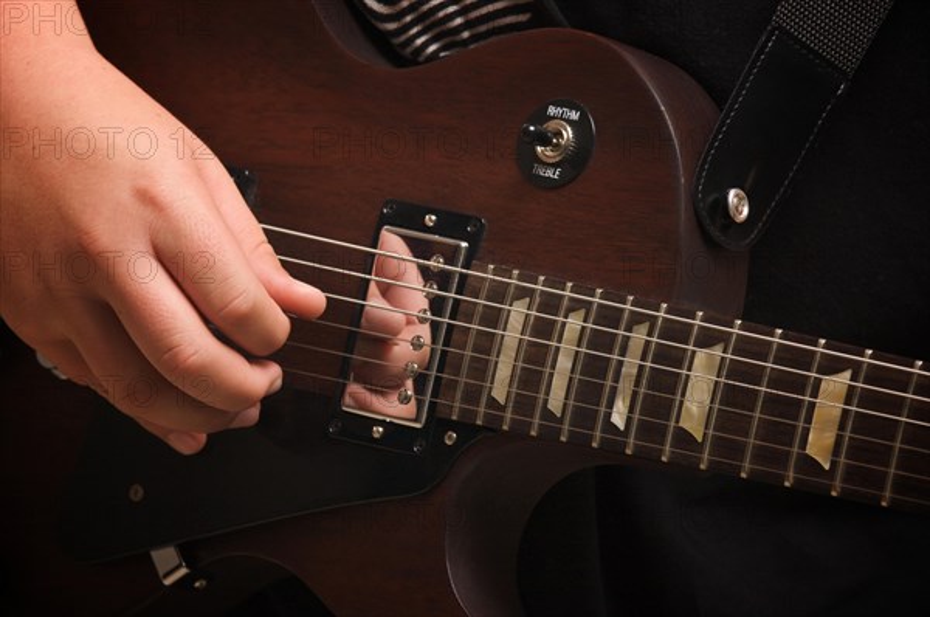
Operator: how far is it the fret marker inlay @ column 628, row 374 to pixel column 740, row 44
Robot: ~14.6 cm
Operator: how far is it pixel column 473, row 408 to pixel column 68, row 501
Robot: ~18.2 cm
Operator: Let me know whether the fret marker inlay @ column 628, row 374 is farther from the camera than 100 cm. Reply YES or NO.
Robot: NO
